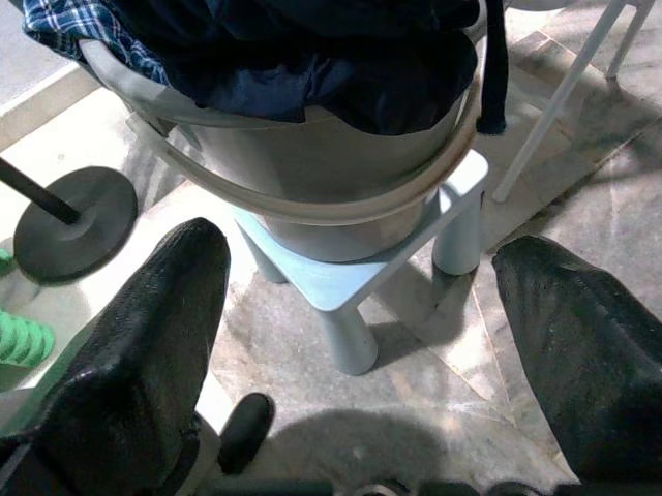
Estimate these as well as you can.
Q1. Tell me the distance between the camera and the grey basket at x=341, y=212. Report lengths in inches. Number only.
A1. 12.7

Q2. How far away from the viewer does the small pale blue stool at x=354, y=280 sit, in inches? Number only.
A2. 20.2

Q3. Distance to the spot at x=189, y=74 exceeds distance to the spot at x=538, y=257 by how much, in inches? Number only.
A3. 5.2

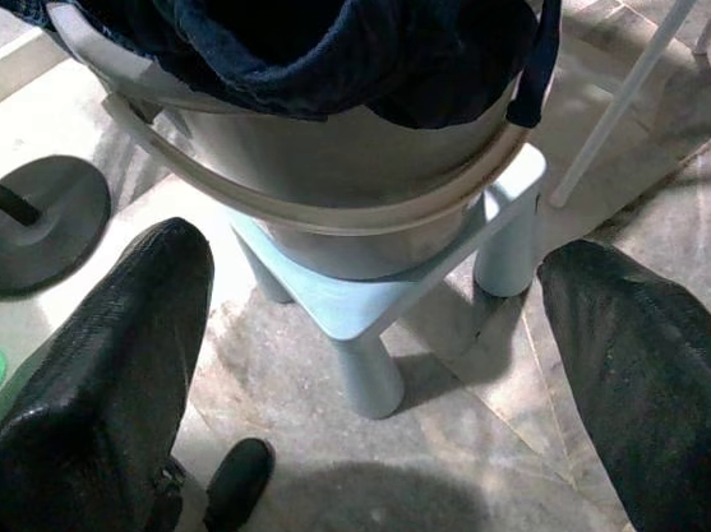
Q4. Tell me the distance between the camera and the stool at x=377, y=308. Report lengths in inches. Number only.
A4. 20.2

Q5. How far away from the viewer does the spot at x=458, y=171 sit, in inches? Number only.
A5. 13.8

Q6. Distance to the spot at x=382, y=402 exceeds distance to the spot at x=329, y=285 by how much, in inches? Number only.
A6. 5.8

